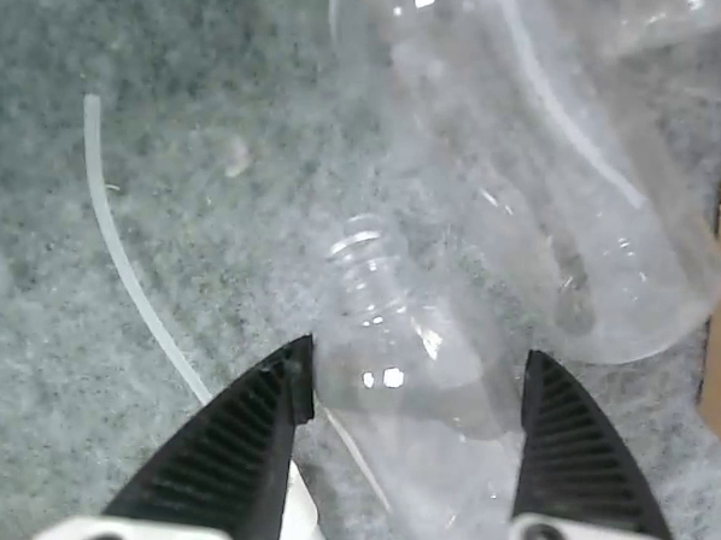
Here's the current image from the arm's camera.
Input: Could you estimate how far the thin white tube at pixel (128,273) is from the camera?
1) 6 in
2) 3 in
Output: 1
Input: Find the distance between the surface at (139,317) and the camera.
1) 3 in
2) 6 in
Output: 2
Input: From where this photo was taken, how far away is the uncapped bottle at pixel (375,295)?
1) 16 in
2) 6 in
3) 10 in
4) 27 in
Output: 2
